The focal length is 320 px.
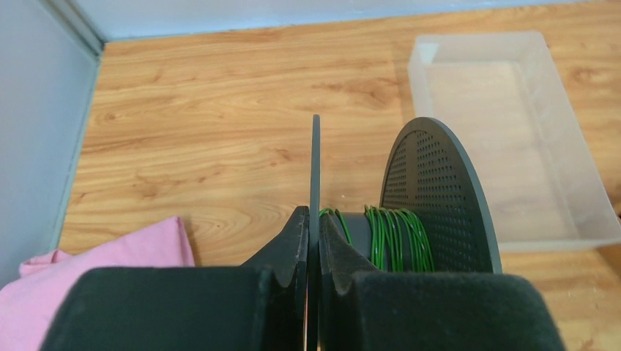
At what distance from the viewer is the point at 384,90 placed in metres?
0.466

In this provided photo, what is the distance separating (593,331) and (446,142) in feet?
1.135

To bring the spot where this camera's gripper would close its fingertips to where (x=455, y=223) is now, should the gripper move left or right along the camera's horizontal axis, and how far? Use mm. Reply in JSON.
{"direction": "right", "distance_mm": 63}

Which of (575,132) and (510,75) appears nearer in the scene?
(575,132)

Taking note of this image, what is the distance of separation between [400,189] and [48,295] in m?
0.382

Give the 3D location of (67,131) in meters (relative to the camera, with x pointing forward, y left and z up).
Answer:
(0.469, 0.374, 0.070)

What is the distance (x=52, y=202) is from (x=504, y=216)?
0.598 meters

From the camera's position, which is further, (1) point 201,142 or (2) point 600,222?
(1) point 201,142

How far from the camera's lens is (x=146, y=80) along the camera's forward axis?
1.604 ft

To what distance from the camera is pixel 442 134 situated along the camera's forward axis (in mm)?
155

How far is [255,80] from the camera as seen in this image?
0.481m

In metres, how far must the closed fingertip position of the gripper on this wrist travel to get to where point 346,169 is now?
0.273

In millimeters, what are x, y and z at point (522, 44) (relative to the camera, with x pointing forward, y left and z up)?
(446, -295, 191)

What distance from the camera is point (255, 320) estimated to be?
1.29 inches

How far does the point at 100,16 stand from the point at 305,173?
1.404 feet

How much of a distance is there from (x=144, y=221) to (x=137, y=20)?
0.344 m

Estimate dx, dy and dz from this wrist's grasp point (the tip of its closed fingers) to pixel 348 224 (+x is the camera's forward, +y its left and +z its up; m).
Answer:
(0.026, -0.019, -0.007)

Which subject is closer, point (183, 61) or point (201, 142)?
point (201, 142)

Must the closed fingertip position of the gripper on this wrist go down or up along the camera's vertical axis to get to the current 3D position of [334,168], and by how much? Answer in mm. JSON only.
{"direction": "up", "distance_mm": 32}

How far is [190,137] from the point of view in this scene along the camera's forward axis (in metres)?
0.444

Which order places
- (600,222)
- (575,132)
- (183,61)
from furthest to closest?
(183,61) → (575,132) → (600,222)

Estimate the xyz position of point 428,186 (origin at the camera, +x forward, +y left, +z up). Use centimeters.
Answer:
(16.9, -6.0, -0.4)

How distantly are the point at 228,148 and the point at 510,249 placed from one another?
37.2 centimetres

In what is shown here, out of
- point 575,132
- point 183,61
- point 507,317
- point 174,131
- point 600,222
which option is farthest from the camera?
point 183,61

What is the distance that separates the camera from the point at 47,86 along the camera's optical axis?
0.445m

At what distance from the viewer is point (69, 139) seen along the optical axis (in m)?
0.470

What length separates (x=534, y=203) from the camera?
389mm
